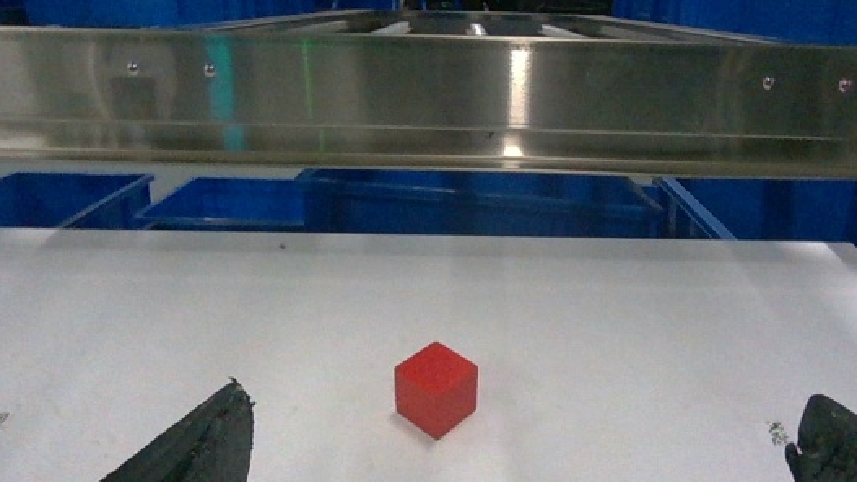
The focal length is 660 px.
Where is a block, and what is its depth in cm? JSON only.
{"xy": [436, 388], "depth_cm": 36.2}
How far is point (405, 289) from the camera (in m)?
0.510
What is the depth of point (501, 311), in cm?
48.6
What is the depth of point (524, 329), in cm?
46.7
